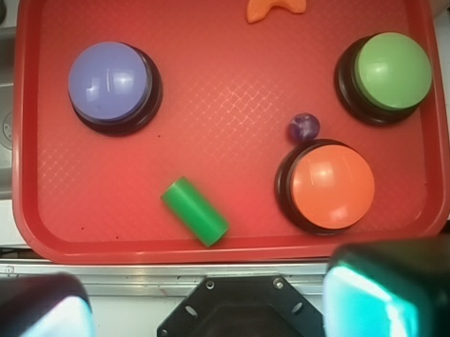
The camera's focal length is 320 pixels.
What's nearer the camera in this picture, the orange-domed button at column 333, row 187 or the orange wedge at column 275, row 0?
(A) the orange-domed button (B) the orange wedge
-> A
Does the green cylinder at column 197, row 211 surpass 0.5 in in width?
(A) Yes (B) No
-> A
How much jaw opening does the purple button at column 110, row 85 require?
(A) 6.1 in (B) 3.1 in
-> B
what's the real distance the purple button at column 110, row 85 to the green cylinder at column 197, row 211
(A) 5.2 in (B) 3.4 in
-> A
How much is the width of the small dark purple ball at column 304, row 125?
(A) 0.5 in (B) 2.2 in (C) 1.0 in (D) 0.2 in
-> C
